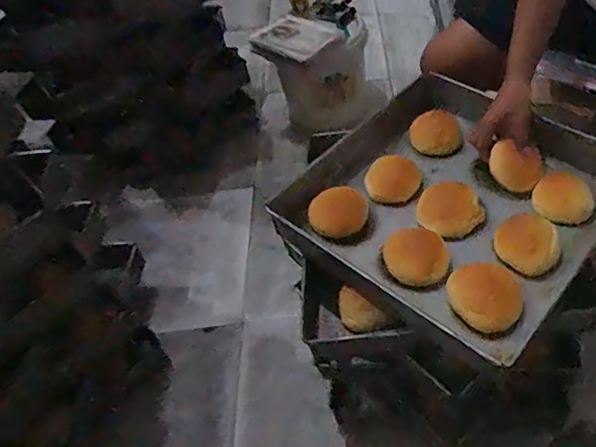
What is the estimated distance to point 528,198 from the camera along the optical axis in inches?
30.77

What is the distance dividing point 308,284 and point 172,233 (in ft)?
2.106

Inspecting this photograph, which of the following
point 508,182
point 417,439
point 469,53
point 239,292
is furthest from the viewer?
point 239,292

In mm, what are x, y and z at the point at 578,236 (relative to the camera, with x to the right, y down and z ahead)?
(403, 20, 712)

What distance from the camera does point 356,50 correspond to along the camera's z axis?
1.350 metres

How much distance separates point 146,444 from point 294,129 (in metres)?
0.830

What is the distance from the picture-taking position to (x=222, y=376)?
1.127 meters

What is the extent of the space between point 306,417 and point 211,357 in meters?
0.255

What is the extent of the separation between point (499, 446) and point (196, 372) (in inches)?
23.73

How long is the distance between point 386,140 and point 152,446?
704 millimetres

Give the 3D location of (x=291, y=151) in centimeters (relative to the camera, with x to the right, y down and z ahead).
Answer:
(-1.3, -20.2, 148.7)

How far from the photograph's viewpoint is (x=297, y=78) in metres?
1.359

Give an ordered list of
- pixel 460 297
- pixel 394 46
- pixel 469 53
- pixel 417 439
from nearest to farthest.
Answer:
pixel 460 297 → pixel 417 439 → pixel 469 53 → pixel 394 46

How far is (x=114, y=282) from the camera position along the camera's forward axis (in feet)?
3.680

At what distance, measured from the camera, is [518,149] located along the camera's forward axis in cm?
77.9

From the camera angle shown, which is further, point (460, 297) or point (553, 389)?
point (553, 389)

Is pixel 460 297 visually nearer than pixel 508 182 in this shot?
Yes

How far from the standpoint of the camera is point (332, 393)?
0.983 meters

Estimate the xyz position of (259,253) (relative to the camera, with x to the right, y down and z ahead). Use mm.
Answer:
(-84, 68, 1274)

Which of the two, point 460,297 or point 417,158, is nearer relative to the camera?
point 460,297

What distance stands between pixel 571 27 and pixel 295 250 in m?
0.631

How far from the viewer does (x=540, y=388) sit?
86.5 centimetres

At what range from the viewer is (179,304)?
122.5cm
